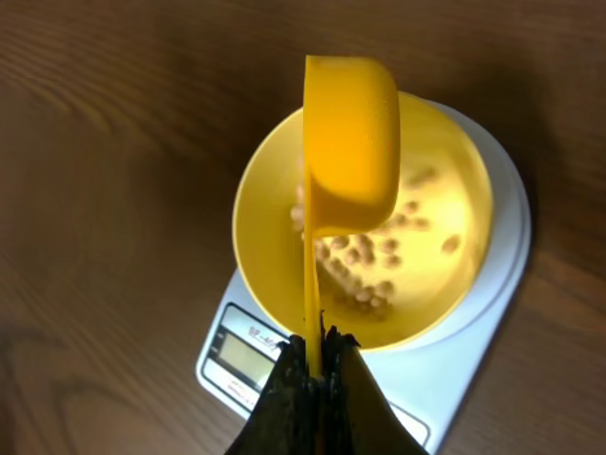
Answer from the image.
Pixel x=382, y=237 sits 8.6 inches from the camera.
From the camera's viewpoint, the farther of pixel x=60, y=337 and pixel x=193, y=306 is pixel x=60, y=337.
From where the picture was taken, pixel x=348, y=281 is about 8.8 inches away.
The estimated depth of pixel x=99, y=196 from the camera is 14.5 inches.
